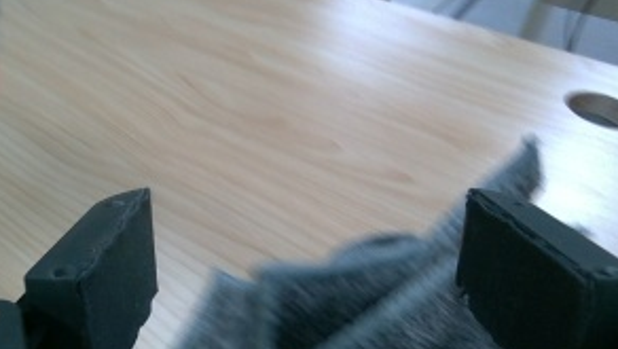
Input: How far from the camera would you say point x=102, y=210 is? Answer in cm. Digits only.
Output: 8.5
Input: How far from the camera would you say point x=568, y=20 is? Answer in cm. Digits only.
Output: 141.5
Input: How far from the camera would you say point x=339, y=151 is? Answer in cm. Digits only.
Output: 29.2
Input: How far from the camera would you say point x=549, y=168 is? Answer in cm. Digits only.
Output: 29.9
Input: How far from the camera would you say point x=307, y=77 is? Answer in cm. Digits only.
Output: 35.6
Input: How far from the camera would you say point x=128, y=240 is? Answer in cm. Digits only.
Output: 8.1
